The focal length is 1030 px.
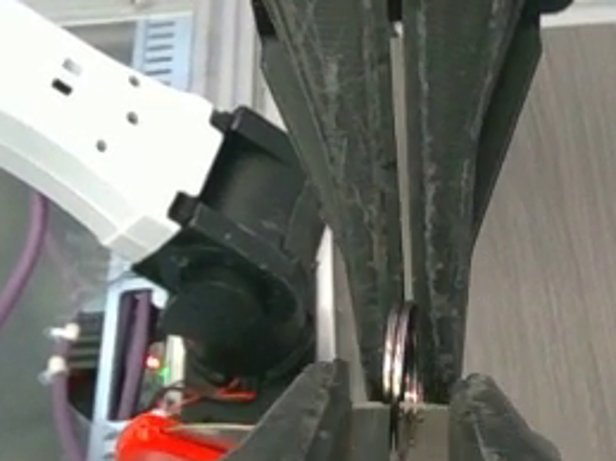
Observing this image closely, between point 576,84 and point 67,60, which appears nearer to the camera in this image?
point 67,60

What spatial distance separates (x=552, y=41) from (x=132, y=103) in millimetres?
332

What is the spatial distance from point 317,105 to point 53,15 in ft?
2.047

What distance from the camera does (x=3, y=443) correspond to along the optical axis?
54.4 centimetres

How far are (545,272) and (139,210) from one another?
244 millimetres

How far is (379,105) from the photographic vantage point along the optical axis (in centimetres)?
14.4

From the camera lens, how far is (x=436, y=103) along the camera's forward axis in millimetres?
143

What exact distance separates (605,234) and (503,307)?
3.00 inches

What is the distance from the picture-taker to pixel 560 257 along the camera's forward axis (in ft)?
1.850

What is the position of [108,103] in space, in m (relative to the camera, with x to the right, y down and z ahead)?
(-0.078, -0.050, 0.423)

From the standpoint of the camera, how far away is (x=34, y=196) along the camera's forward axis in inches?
23.14

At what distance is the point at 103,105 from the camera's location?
422 millimetres

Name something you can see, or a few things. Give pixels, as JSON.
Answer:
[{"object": "ring", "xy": [400, 355]}]

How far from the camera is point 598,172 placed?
595 millimetres

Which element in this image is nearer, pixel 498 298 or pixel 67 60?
pixel 67 60

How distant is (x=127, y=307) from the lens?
0.583 meters

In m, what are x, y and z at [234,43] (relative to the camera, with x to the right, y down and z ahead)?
(-0.046, -0.122, 0.692)

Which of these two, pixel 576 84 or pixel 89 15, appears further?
pixel 89 15
